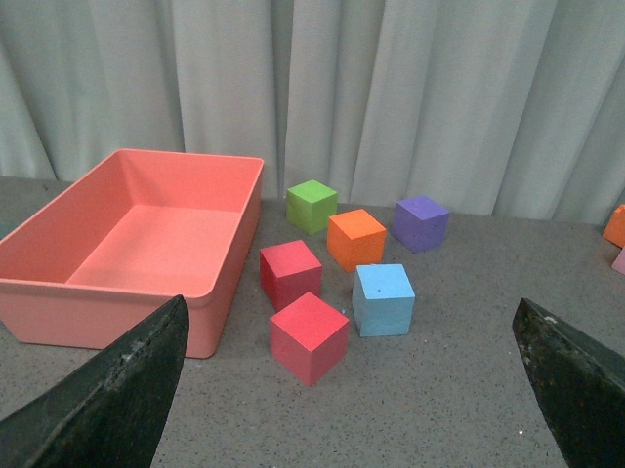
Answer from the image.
[request] Estimate the distance from the camera to the spot at pixel (592, 415). [centimeters]
[reply] 7.4
[request] Quick one: depth of the spot at pixel (187, 35) in centimeters?
[reply] 58.2
[request] From the viewpoint of this shot, is the spot at pixel (370, 153) under 40 cm away?
[reply] No
[request] How far is the spot at pixel (592, 415) located from the spot at pixel (565, 57) in centimeters?
[reply] 68.2
[request] Depth estimate for the spot at pixel (565, 57), please. [centimeters]
[reply] 58.4
